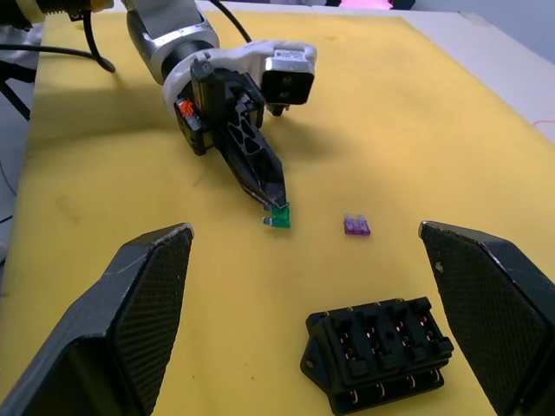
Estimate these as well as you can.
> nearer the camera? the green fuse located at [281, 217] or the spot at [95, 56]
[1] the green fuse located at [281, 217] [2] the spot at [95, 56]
[1] the green fuse located at [281, 217]
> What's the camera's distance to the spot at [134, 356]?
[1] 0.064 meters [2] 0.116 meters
[1] 0.064 meters
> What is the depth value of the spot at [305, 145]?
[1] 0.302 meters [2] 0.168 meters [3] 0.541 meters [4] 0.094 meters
[1] 0.302 meters
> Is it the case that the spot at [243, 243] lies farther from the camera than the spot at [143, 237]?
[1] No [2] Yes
[2] Yes
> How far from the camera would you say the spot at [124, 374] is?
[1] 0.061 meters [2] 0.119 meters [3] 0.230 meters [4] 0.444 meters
[1] 0.061 meters
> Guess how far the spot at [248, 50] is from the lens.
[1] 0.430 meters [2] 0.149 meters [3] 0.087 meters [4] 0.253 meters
[4] 0.253 meters
